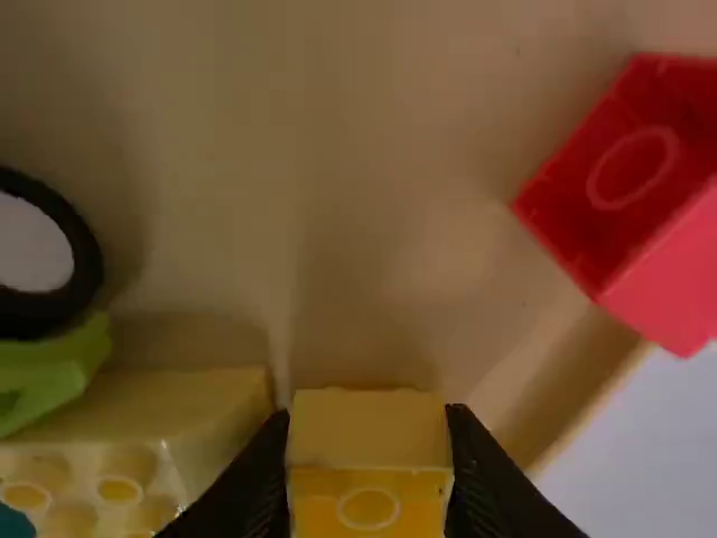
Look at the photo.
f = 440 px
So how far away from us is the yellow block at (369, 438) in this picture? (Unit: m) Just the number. 0.078
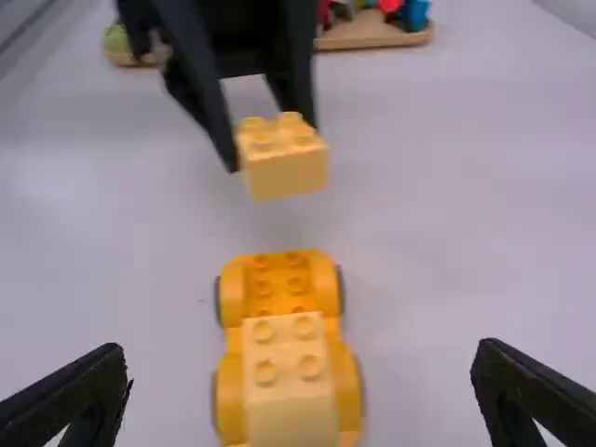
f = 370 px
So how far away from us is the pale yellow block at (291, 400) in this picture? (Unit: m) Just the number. 0.127
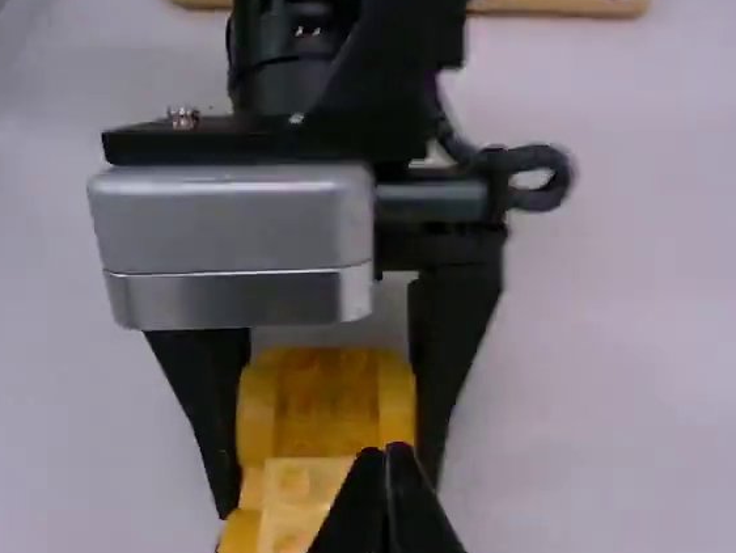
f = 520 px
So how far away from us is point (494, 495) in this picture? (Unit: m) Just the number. 0.169
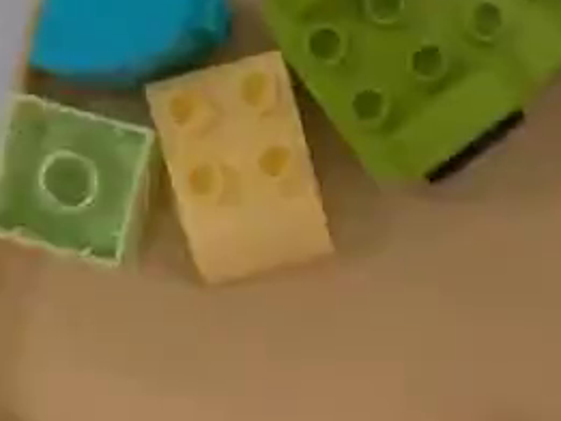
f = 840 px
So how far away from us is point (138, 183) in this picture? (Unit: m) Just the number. 0.195
